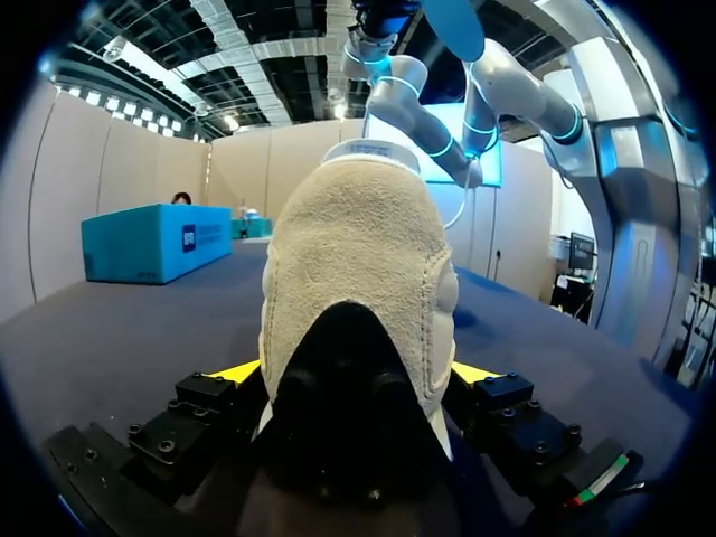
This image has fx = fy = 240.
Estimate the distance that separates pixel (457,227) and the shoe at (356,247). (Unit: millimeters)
2260 mm.
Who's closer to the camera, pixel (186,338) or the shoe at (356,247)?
The shoe at (356,247).
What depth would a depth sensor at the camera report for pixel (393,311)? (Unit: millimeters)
64 mm.
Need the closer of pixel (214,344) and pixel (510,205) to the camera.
Pixel (214,344).
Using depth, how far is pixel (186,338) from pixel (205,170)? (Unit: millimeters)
2935 mm.
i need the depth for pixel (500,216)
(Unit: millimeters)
2081 mm.
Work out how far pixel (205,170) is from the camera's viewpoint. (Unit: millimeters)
2223 mm.
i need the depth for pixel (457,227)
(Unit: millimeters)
2068 mm.
